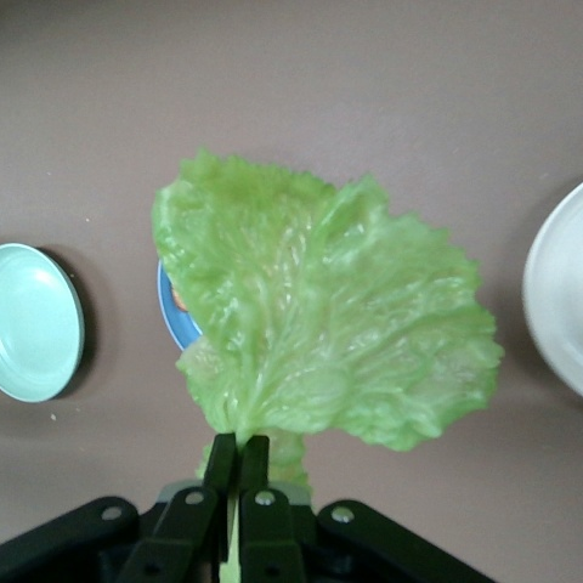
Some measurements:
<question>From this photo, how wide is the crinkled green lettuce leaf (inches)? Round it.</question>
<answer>approx. 3 inches</answer>
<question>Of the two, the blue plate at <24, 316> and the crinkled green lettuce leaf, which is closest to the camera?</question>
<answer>the crinkled green lettuce leaf</answer>
